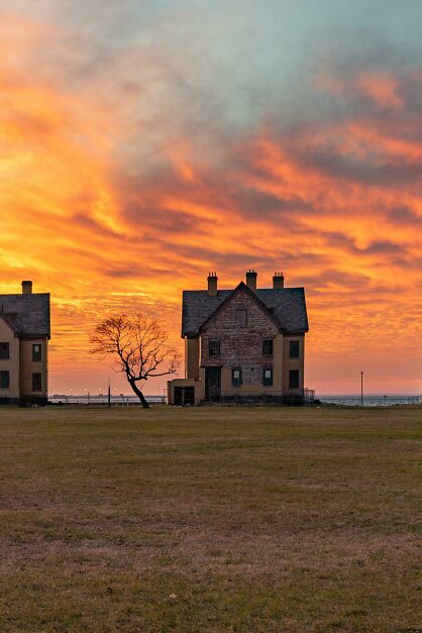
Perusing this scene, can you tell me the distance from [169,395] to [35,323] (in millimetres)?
17304

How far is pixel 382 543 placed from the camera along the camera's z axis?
35.4ft

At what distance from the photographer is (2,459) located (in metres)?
22.1

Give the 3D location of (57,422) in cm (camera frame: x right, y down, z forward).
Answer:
(-907, 629, 4207)

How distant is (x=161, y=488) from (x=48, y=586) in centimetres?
733

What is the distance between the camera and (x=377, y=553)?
10171mm

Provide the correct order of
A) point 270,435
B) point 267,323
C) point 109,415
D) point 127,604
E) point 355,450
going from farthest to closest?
point 267,323
point 109,415
point 270,435
point 355,450
point 127,604

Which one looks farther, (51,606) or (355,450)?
(355,450)

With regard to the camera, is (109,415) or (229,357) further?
(229,357)

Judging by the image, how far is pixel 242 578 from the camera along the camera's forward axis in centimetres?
907

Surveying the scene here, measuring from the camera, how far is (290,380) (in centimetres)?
7117

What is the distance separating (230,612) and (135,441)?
67.7 feet

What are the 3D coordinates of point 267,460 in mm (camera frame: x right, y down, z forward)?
(1724, 4405, 21235)

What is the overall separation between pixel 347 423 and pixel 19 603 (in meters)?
32.6

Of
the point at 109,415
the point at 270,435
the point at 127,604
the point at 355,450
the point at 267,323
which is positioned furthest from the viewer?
the point at 267,323

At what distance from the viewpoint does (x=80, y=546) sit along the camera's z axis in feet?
36.2

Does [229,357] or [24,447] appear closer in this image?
[24,447]

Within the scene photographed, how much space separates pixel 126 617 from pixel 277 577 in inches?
88.3

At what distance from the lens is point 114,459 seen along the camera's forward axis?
863 inches

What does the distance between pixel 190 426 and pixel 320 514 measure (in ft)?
77.6

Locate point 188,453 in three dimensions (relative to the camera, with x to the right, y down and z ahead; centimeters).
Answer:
(-73, 456, 2328)

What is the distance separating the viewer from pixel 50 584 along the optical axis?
908 cm

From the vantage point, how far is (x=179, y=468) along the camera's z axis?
19.6 metres
